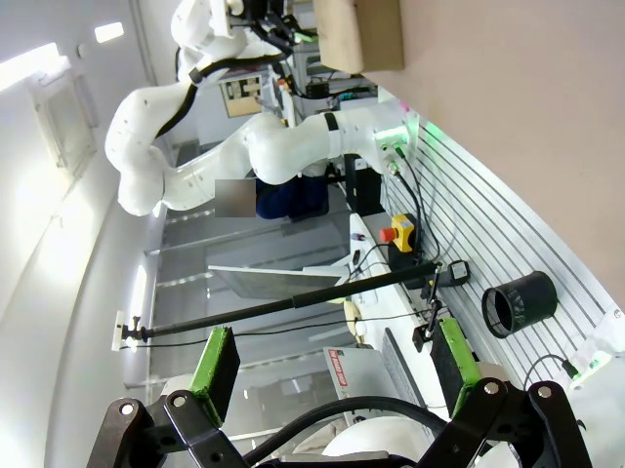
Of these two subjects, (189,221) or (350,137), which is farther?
(189,221)

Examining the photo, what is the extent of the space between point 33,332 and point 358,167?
2.255 meters

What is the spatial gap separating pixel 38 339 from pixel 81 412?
0.591 meters

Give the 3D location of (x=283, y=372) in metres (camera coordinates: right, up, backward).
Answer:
(-0.236, -1.091, -2.806)

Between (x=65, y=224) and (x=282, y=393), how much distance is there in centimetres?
212.8

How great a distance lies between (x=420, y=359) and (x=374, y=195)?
5.296 ft

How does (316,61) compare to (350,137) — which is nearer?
(350,137)

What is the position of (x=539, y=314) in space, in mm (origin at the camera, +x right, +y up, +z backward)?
(340, -109, -448)

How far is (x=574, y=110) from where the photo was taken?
0.720ft

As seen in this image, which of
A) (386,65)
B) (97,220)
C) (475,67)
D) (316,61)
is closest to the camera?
(475,67)

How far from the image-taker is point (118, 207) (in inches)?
125.10

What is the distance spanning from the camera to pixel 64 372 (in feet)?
5.841

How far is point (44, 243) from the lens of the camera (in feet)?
6.146

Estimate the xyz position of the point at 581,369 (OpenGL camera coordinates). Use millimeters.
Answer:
(385, -183, -379)

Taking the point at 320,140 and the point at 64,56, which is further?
the point at 64,56

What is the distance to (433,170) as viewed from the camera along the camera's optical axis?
76.9cm

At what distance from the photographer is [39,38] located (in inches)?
72.02

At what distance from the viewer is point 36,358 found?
60.73 inches

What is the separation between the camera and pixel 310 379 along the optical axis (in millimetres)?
2765

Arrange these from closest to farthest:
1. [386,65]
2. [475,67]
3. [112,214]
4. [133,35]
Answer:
[475,67], [386,65], [112,214], [133,35]

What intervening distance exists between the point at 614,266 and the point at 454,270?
514 millimetres

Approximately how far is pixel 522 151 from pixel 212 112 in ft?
17.073

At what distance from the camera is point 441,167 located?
0.726 meters
